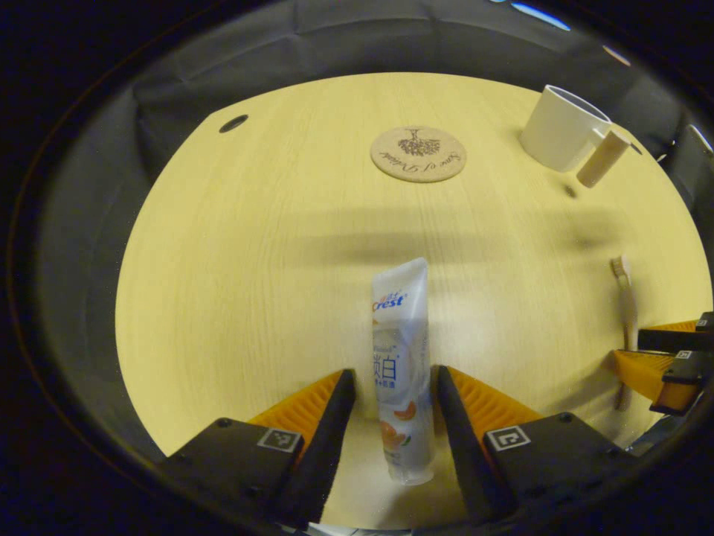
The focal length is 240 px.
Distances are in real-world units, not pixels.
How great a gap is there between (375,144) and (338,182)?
66 mm

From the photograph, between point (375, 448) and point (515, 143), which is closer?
point (375, 448)

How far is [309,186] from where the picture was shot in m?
0.200

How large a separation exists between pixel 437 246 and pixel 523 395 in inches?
5.71

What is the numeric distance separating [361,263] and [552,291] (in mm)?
153

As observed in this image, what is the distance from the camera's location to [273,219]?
193 mm

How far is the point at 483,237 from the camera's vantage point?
0.532ft

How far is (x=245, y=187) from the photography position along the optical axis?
21.6 cm

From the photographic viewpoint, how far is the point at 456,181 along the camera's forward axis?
183 mm

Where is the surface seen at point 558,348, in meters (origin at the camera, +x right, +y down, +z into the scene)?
(0.151, 0.070, 0.122)

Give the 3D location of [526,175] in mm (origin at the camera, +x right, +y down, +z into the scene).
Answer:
(165, -110, 178)

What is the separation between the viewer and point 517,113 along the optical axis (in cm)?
21.7

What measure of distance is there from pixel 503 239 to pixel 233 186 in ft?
0.879

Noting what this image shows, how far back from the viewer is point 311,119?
0.248 metres

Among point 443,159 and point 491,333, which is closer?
point 491,333

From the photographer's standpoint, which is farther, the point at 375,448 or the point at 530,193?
the point at 530,193

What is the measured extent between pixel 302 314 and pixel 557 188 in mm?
276

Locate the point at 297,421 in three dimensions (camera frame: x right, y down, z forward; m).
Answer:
(-0.030, 0.077, 0.083)

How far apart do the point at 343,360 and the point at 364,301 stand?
0.157ft

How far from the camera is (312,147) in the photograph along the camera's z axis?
0.730 ft

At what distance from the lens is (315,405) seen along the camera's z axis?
0.324 feet
